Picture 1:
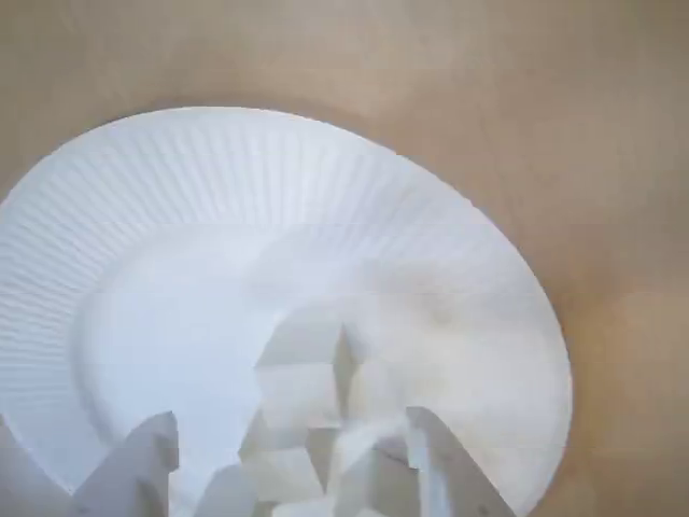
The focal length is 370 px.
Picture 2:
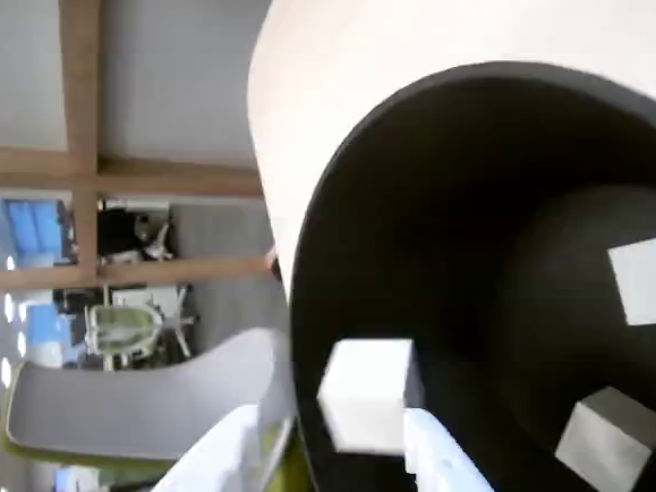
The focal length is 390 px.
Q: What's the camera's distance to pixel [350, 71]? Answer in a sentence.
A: The camera sees pixel [350, 71] at a depth of 28.3 centimeters.
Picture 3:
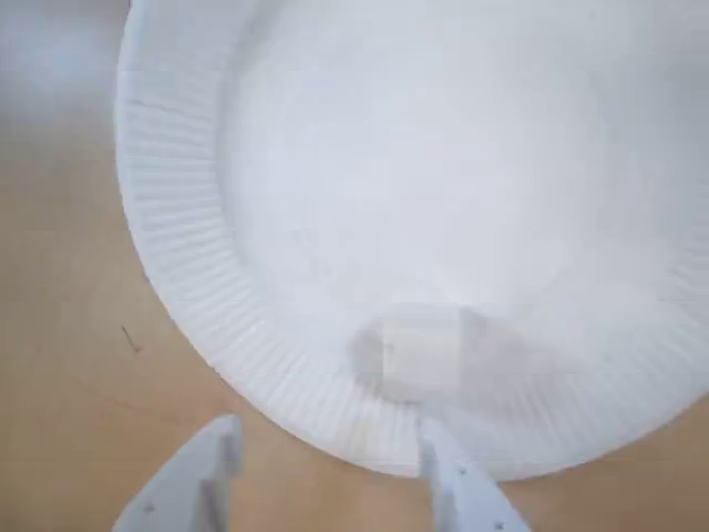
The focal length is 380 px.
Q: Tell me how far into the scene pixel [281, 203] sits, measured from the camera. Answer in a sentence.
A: Pixel [281, 203] lies at roughly 14.0 centimeters from the camera.
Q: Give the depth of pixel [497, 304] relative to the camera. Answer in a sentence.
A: Looking through the camera, pixel [497, 304] is about 13.5 centimeters away.
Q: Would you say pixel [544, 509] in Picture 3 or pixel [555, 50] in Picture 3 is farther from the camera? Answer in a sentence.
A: Of the two, pixel [544, 509] in Picture 3 and pixel [555, 50] in Picture 3, the farther is pixel [544, 509] in Picture 3.
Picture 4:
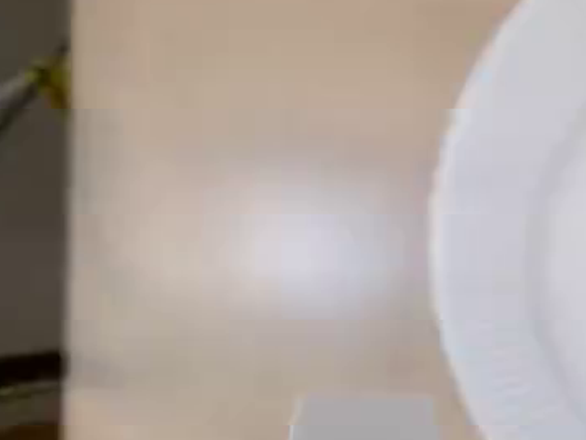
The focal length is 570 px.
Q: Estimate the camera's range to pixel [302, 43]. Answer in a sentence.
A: The depth of pixel [302, 43] is 25.0 centimeters.
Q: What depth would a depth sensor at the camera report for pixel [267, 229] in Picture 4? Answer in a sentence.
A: Relative to the camera, pixel [267, 229] in Picture 4 sits at a depth of 24.9 centimeters.
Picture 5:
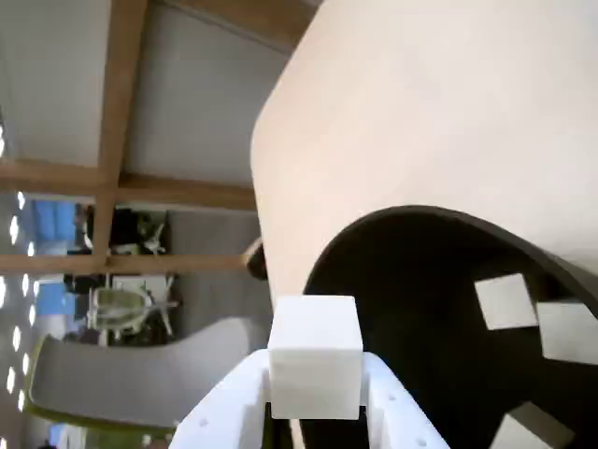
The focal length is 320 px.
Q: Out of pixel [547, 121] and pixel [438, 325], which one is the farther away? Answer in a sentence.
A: When pixel [547, 121] and pixel [438, 325] are compared by camera distance, the farther is pixel [438, 325].
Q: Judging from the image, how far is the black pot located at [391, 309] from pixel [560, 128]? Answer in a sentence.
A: The 3D distance between the black pot located at [391, 309] and pixel [560, 128] comes to 12.3 centimeters.
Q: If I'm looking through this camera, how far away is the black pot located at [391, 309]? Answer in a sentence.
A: The range from the camera to the black pot located at [391, 309] is 19.8 centimeters.
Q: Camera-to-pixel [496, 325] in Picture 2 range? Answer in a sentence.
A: Measured from the camera, pixel [496, 325] in Picture 2 is 18.1 centimeters away.
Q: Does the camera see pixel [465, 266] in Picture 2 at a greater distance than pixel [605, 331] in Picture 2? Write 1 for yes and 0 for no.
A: 1
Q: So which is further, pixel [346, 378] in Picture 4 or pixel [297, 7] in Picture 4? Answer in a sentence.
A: Looking at pixel [346, 378] in Picture 4 and pixel [297, 7] in Picture 4, the one further back is pixel [297, 7] in Picture 4.
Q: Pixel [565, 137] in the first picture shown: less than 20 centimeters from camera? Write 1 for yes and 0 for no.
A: 1
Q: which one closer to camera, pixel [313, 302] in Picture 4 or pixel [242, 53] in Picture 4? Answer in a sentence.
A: Comparing pixel [313, 302] in Picture 4 with pixel [242, 53] in Picture 4, the nearer to the camera is pixel [313, 302] in Picture 4.
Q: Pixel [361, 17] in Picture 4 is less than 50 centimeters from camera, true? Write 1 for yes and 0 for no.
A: 1
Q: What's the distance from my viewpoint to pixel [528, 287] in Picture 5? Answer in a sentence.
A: The distance from the camera to pixel [528, 287] in Picture 5 is 15.9 centimeters.
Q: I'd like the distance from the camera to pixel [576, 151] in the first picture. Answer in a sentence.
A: The camera is separated from pixel [576, 151] in the first picture by 9.0 centimeters.
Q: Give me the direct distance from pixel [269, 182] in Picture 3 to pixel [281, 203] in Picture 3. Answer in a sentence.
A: The actual distance between pixel [269, 182] in Picture 3 and pixel [281, 203] in Picture 3 is close to 0.9 centimeters.
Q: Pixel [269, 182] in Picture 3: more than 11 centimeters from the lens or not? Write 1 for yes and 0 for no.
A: 1
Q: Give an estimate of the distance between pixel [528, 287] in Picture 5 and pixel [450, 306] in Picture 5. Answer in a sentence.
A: The 3D distance between pixel [528, 287] in Picture 5 and pixel [450, 306] in Picture 5 comes to 4.6 centimeters.
